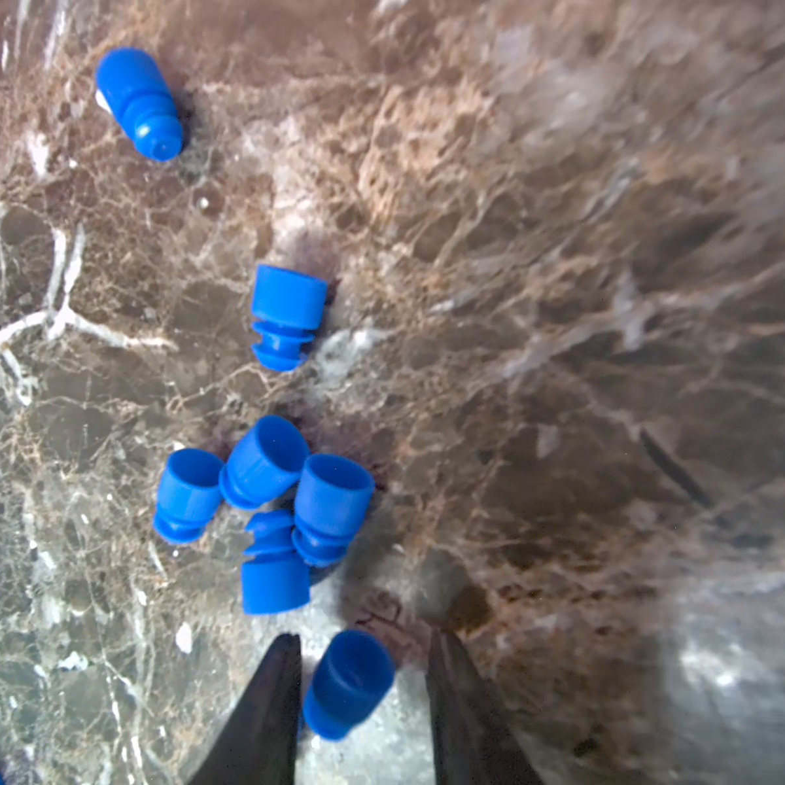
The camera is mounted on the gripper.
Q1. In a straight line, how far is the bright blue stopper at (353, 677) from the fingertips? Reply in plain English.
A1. The straight-line distance between the gripper tips and the bright blue stopper at (353, 677) is 0.5 centimetres.

